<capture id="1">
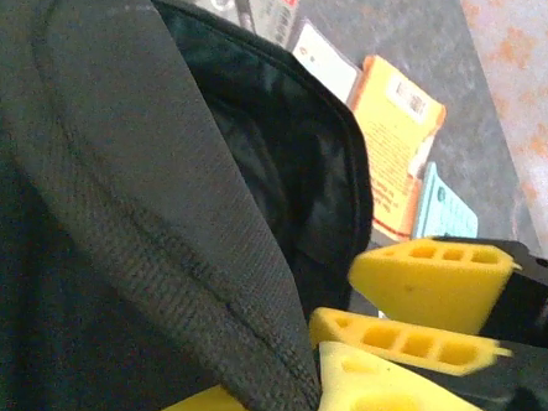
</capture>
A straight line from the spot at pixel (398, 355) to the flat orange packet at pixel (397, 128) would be 15.4 inches long.
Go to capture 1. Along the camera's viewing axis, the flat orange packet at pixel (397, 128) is 19.7 inches out.
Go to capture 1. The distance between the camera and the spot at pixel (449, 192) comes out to 21.1 inches.
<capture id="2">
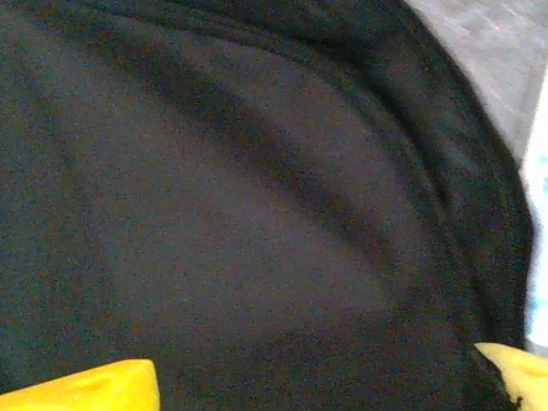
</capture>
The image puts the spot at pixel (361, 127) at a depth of 8.5 inches.
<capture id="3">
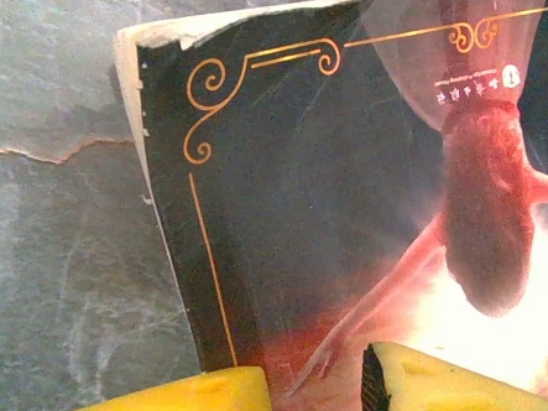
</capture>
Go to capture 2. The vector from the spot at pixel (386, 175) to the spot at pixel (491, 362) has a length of 5.6 inches.
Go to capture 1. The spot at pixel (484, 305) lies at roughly 7.3 inches from the camera.
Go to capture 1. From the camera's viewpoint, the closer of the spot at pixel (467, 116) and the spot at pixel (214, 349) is the spot at pixel (214, 349).
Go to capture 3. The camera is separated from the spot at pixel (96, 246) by 3.6 inches.
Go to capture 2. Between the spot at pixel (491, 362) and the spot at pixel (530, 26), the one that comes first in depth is the spot at pixel (491, 362).
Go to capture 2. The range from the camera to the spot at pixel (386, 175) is 8.4 inches.
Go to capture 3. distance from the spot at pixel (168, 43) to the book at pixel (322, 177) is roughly 1.4 inches
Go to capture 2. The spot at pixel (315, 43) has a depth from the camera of 8.4 inches.
